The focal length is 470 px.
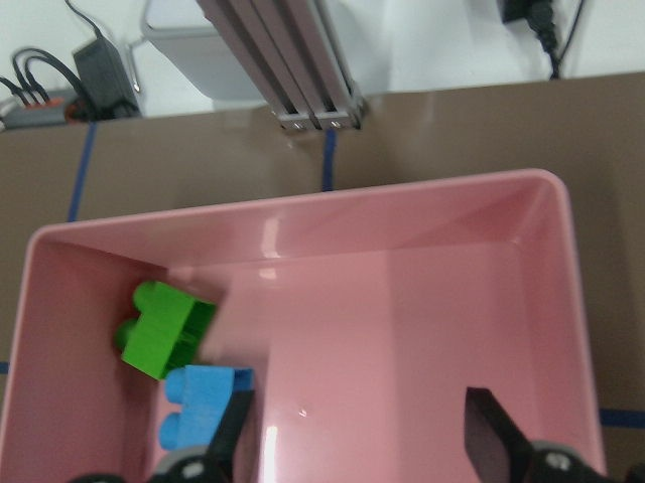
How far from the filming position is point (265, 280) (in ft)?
1.201

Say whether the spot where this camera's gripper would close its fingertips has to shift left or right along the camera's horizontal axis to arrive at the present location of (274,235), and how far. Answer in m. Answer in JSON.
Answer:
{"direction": "left", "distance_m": 0.045}

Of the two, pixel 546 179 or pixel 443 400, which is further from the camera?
pixel 443 400

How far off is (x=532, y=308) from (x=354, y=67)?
1.008 feet

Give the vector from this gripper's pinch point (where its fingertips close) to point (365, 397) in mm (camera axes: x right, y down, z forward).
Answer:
(16, 51, 164)

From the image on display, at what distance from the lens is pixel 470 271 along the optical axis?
326mm

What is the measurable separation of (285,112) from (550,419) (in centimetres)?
27.5

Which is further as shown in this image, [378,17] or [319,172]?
[378,17]

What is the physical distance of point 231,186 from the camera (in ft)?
1.309

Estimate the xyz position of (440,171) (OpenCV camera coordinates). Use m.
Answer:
(0.087, -0.053, 0.353)

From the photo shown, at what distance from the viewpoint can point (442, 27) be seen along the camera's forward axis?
0.467m

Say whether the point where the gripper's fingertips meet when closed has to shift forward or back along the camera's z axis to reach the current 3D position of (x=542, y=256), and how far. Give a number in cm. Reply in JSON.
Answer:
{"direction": "forward", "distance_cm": 10.1}

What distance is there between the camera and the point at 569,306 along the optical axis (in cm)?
21.4

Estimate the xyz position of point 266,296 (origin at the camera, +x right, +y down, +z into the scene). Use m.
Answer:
(-0.045, 0.042, 0.362)

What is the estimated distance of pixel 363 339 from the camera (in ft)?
1.096

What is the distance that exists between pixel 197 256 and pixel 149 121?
164 mm

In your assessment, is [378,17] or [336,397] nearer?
[336,397]

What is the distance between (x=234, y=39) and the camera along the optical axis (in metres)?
0.284

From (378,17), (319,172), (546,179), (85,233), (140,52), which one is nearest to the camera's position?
(546,179)

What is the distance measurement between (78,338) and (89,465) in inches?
3.57

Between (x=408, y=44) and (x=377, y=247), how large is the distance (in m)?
0.248

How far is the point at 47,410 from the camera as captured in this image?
0.305m

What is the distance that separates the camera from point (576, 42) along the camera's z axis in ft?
1.377

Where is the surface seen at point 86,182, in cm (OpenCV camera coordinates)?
(-22.6, -5.6, 44.4)

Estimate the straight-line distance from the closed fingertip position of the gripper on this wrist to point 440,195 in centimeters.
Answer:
13.4

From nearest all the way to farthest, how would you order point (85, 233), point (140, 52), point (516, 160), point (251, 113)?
point (85, 233)
point (516, 160)
point (251, 113)
point (140, 52)

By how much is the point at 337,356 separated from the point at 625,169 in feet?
0.777
